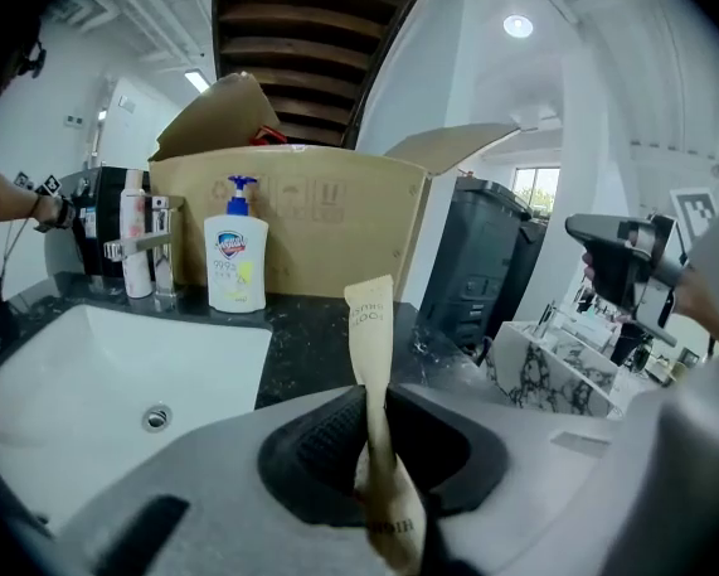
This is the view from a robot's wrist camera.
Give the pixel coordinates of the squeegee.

No squeegee in view, so I can't say.

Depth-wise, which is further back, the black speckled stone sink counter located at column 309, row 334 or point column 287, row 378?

The black speckled stone sink counter located at column 309, row 334.

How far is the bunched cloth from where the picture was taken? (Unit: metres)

I can't find the bunched cloth in this picture.

